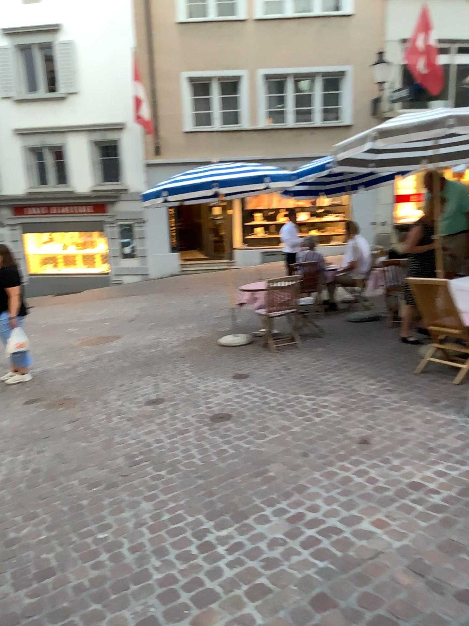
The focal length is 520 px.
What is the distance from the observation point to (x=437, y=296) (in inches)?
180

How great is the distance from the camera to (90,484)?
10.7ft

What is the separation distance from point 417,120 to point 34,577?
4131mm

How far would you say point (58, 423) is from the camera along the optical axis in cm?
449

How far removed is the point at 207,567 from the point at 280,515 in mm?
495

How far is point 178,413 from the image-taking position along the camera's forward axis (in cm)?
439

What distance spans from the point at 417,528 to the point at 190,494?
1251 mm

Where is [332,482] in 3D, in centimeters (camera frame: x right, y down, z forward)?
(56, 99, 294)

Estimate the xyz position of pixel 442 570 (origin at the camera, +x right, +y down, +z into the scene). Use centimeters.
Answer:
(85, 107, 212)

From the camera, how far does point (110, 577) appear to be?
2330 millimetres

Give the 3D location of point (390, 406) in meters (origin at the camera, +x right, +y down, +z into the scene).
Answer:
(1.22, 0.77, 4.04)

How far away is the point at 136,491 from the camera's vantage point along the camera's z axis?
3104mm

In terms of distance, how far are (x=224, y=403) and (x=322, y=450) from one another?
51.4 inches

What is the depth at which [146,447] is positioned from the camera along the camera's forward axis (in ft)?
12.3

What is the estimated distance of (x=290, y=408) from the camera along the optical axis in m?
4.22

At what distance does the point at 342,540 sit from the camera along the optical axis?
238 centimetres

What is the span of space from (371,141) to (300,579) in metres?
3.64
